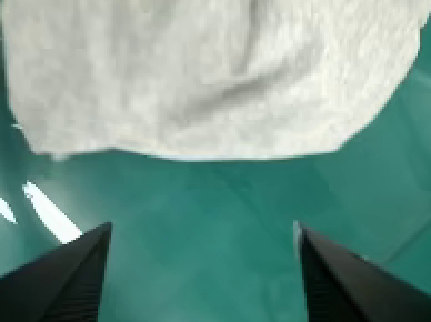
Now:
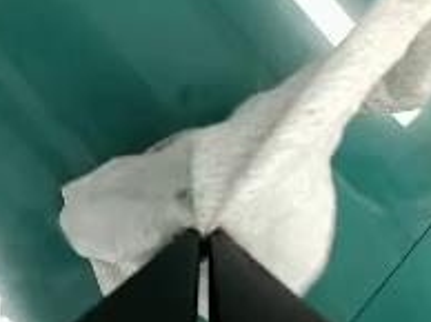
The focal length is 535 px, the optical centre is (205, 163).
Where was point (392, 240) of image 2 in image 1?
out of view
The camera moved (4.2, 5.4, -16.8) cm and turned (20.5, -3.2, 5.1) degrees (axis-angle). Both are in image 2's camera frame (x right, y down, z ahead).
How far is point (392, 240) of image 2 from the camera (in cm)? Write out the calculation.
In image 1: out of view, so can't triangulate
Depth by eye ≈ 59.4 cm
